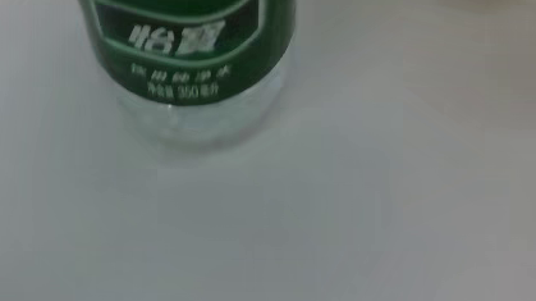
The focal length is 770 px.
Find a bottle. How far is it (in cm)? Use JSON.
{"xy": [189, 7], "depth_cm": 17.4}
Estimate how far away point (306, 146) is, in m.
0.239
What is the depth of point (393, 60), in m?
0.248
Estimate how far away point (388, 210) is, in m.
0.228
